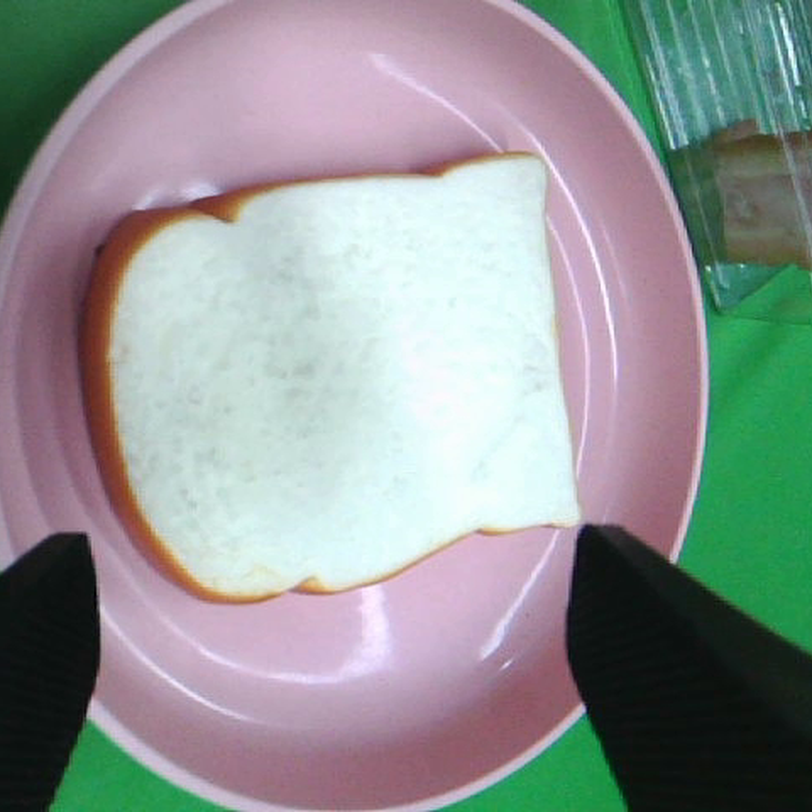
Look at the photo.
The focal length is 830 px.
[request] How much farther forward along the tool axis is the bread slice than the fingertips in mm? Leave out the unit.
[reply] 87
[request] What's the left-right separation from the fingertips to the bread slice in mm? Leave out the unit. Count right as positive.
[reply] 2
